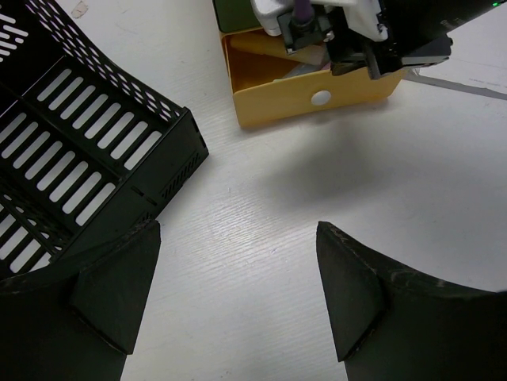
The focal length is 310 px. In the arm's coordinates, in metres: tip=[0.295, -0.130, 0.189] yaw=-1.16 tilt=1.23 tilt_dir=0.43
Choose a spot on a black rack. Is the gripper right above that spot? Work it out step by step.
Black rack: at (80, 135)
Going straight down, the gripper lands at: (251, 269)
Gap right in the picture ≈ -0.213 m
Gap up in the picture ≈ 0.162 m
Picture right, in the arm's axes = (cos(yaw), sin(yaw)) = (cos(-1.16), sin(-1.16)) = (0.399, -0.917)
Picture up, in the arm's axes = (-sin(yaw), cos(yaw)) = (0.917, 0.399)
Move = gap right × picture right + gap up × picture up = -0.213 × (0.399, -0.917) + 0.162 × (0.917, 0.399) = (0.064, 0.260) m
Goal = tip + move = (0.295, -0.130) + (0.064, 0.260) = (0.359, 0.130) m
Length of the move = √(0.064² + 0.260²) = 0.268 m
Lined up (within 0.02 m)? 0.268 ≥ 0.02, so no
